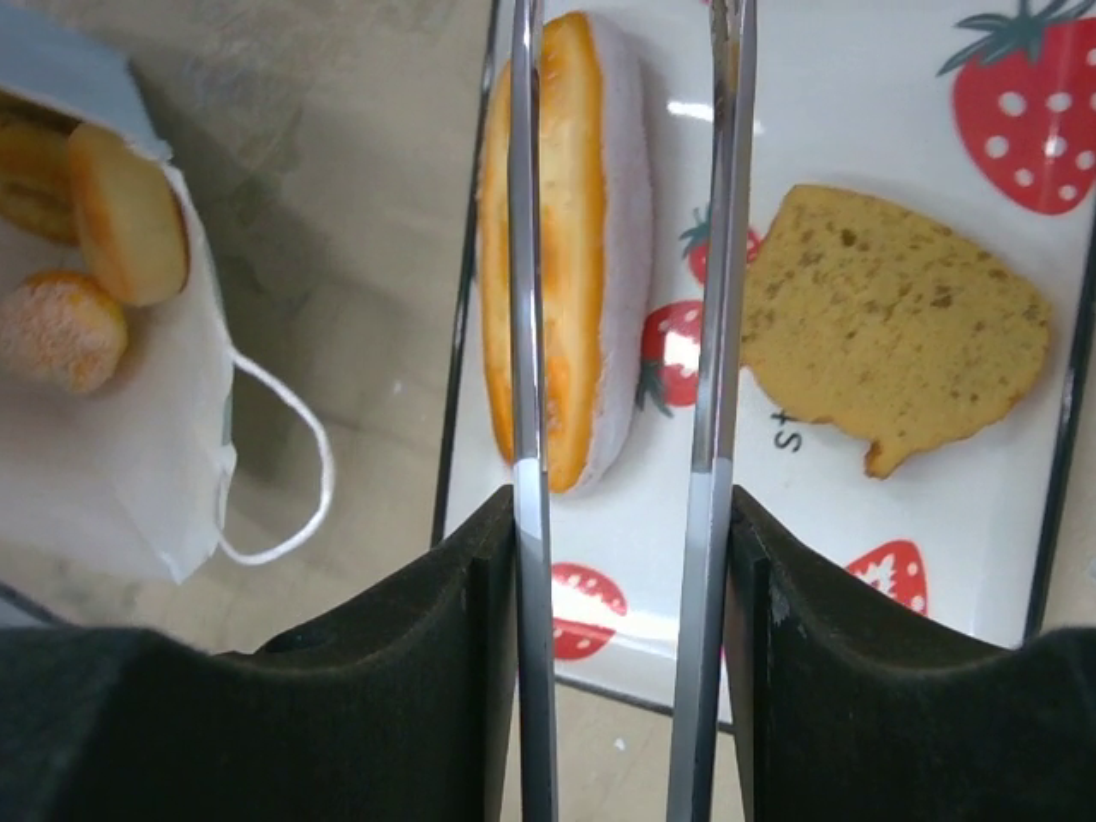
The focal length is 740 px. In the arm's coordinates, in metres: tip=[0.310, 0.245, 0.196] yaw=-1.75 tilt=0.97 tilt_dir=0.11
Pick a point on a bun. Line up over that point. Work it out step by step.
Bun: at (124, 204)
Where the gripper would land: (789, 463)
Error right in the image ≈ -0.277 m
Error up in the image ≈ 0.116 m
Image right, in the arm's axes = (cos(yaw), sin(yaw)) = (cos(-1.75), sin(-1.75)) = (-0.178, -0.984)
Image up, in the arm's axes = (-sin(yaw), cos(yaw)) = (0.984, -0.178)
Move = error right × image right + error up × image up = -0.277 × (-0.178, -0.984) + 0.116 × (0.984, -0.178) = (0.163, 0.252) m
Goal = tip + move = (0.310, 0.245) + (0.163, 0.252) = (0.473, 0.497) m
Distance to move = √(0.163² + 0.252²) = 0.300 m
Lined up before moving (within 0.02 m)? 0.300 ≥ 0.02, so no
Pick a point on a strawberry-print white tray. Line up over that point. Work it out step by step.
Strawberry-print white tray: at (941, 115)
Where the gripper would land: (789, 463)
Error right in the image ≈ 0.061 m
Error up in the image ≈ 0.138 m
Image right, in the arm's axes = (cos(yaw), sin(yaw)) = (cos(-1.75), sin(-1.75)) = (-0.178, -0.984)
Image up, in the arm's axes = (-sin(yaw), cos(yaw)) = (0.984, -0.178)
Move = error right × image right + error up × image up = 0.061 × (-0.178, -0.984) + 0.138 × (0.984, -0.178) = (0.125, -0.085) m
Goal = tip + move = (0.310, 0.245) + (0.125, -0.085) = (0.435, 0.160) m
Distance to move = √(0.125² + (-0.085)²) = 0.151 m
Lined up before moving (within 0.02 m)? 0.151 ≥ 0.02, so no
